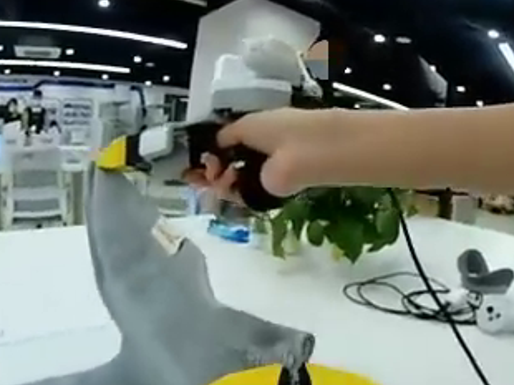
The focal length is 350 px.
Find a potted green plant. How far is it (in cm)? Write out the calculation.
Pixel: (350, 218)
Endpoints: (269, 224), (398, 224)
Size in the image = 398 - 269 = 129 px
Real size ~ 30.2 cm
Distance from the camera = focal length * real size / size in the image = 350 * 30.2 / 129 = 81.9 cm
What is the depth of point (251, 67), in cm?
27.5
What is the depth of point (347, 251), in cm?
77.9
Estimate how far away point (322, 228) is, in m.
0.789
